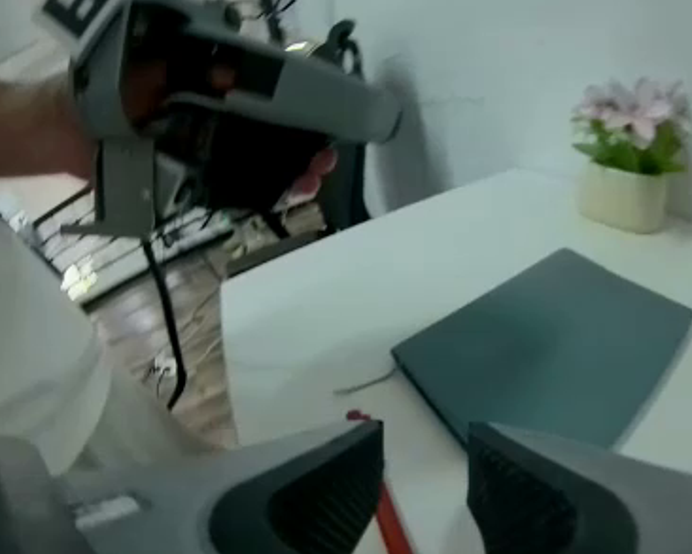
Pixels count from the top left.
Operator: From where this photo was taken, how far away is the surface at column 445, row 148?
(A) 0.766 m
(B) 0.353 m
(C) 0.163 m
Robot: A
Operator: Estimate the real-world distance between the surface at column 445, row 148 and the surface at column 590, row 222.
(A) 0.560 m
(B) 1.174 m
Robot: A
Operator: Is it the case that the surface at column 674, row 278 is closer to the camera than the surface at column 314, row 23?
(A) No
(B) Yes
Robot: B
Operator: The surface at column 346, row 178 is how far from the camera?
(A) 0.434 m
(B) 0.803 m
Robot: B
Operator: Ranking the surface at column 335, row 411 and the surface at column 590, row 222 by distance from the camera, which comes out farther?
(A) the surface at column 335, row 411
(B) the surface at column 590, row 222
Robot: B
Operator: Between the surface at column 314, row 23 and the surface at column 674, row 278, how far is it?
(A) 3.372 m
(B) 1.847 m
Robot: B
